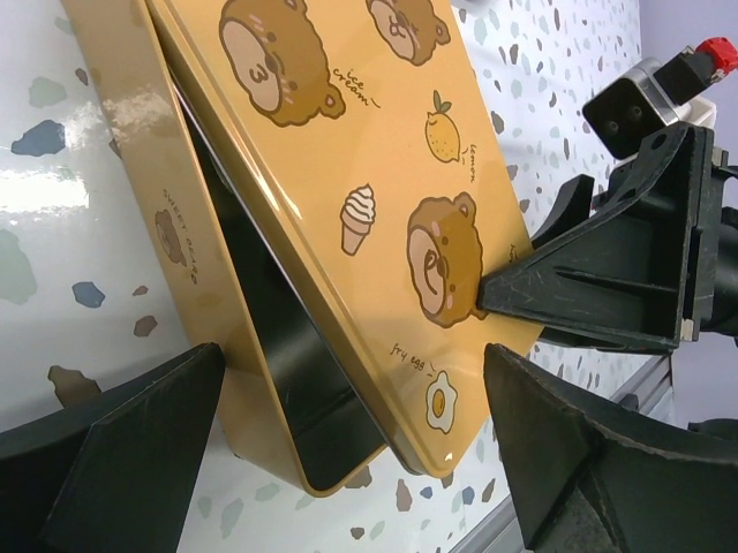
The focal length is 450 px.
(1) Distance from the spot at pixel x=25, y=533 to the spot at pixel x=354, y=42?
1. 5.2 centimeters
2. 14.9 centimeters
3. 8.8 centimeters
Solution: 2.
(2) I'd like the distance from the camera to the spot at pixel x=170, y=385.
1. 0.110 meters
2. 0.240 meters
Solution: 1.
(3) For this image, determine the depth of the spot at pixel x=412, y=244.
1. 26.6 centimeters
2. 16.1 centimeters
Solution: 2.
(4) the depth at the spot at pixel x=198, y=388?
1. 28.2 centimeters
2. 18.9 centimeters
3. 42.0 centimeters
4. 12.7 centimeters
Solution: 4.
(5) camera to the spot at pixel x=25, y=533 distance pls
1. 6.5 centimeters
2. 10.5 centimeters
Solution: 1.
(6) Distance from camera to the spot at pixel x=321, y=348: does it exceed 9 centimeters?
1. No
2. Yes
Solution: 2.
